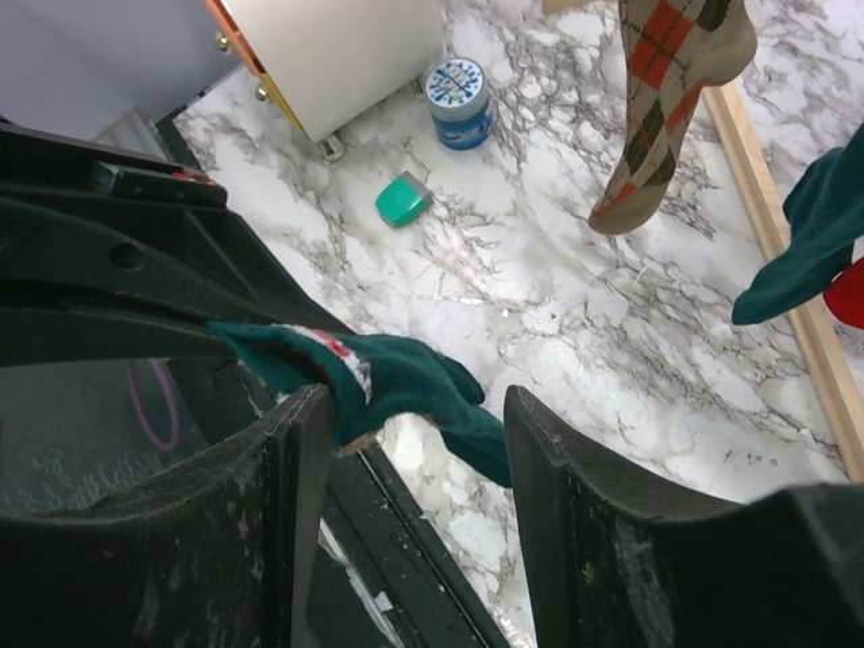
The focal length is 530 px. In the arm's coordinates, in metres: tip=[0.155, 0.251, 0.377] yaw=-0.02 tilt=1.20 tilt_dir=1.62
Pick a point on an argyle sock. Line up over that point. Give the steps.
Argyle sock: at (685, 46)
Spot straight below the gripper: (506, 470)
Offset right in the picture ≈ 0.118 m
Offset up in the picture ≈ 0.183 m
Picture right, in the arm's axes = (cos(yaw), sin(yaw)) = (cos(-0.02), sin(-0.02)) = (1.000, -0.020)
Picture up, in the arm's axes = (-sin(yaw), cos(yaw)) = (0.020, 1.000)
Move = offset right × picture right + offset up × picture up = 0.118 × (1.000, -0.020) + 0.183 × (0.020, 1.000) = (0.122, 0.181) m
New position = tip + move = (0.155, 0.251) + (0.122, 0.181) = (0.277, 0.432) m
Length of the move = √(0.122² + 0.181²) = 0.218 m
Lined up already (within 0.02 m)? 0.218 ≥ 0.02, so no
